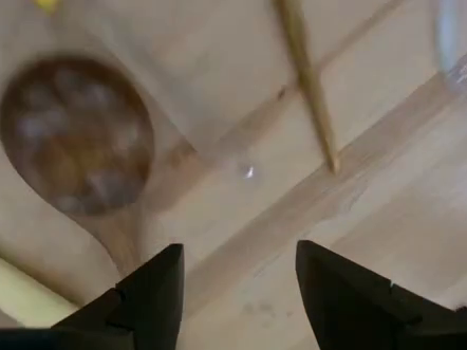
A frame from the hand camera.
(1) Give the horizontal offset in the image from the fingertips to the wooden spoon at pixel 74,123.
A. 6.6 cm left
B. 6.6 cm right
Solution: A. 6.6 cm left
(2) What vertical offset, in the gripper frame, lies between the wooden spoon at pixel 74,123 and the gripper's approach axis?
A. 3.4 cm up
B. 3.4 cm down
Solution: A. 3.4 cm up
(3) What advance is still needed to bring the fingertips level with the wooden spoon at pixel 74,123?
A. 10.4 cm
B. 5.1 cm
Solution: B. 5.1 cm
